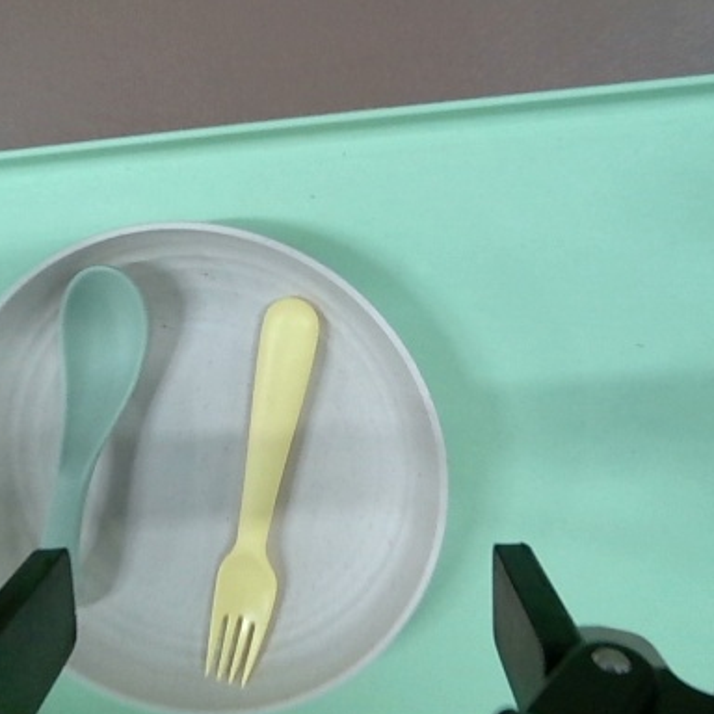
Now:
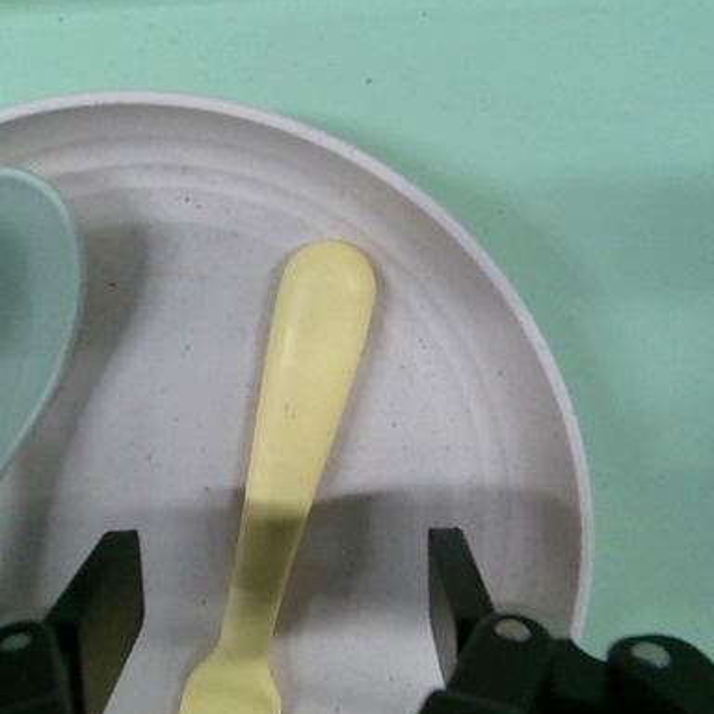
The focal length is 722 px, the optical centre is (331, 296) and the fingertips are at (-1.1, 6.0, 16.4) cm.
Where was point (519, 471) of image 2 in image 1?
[411, 432]
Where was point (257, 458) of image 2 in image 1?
[253, 429]
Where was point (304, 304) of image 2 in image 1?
[276, 336]
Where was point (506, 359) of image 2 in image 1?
[397, 367]
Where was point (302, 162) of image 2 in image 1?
[269, 255]
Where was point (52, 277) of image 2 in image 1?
[129, 326]
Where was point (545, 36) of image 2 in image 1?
[419, 164]
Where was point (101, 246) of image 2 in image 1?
[157, 304]
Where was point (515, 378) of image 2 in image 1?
[403, 377]
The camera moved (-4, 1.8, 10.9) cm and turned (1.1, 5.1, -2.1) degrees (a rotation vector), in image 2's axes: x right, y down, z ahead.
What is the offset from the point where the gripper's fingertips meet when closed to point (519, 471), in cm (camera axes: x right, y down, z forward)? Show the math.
Same point in image 1: (411, 432)
Lens distortion: small
Corrected for the turn = (411, 432) rotated by (-1.1, -5.1, 2.1) degrees = (341, 447)
Shift in x = 341 - 519 = -178 px
Pixels from centre = 341 - 331 = 10 px
Depth = (focal length × move right - pixels from centre × move ahead) / shift = (722 × (-4) - 10 × 10.9) / (-178) = (-2888 - 109) / (-178) = -2997 / (-178) = 16.8 cm
Right of the camera = (x - centre x) × depth / focal length = (519 - 331) × 16.8 / 722 = 4.4 cm
Down from the camera = (y - centre y) × depth / focal length = (471 - 296) × 16.8 / 722 = 4.1 cm
From the fingertips = (right, down, depth) - fingertips = (4.4, 4.1, 16.8) - (-1.1, 6.0, 16.4) = (5.5, -1.9, 0.4) cm
If I closed now, would that point be between the fingertips? no
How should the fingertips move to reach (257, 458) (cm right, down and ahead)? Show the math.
Same point in image 1: (253, 429)
Lens distortion: small
Corrected for the turn = (253, 429) rotated by (-1.1, -5.1, 2.1) degrees = (182, 441)
Shift in x = 182 - 257 = -75 px
Pixels from centre = 182 - 331 = -149 px
Depth = (focal length × move right - pixels from centre × move ahead) / shift = (722 × (-4) - (-149) × 10.9) / (-75) = (-2888 - (-1624.1)) / (-75) = -1263.9 / (-75) = 16.9 cm
Right of the camera = (x - centre x) × depth / focal length = (257 - 331) × 16.9 / 722 = -1.7 cm
Down from the camera = (y - centre y) × depth / focal length = (458 - 296) × 16.9 / 722 = 3.8 cm
From the fingertips = (right, down, depth) - fingertips = (-1.7, 3.8, 16.9) - (-1.1, 6.0, 16.4) = (-0.6, -2.2, 0.5) cm
If I closed now, would that point be between the fingertips? no
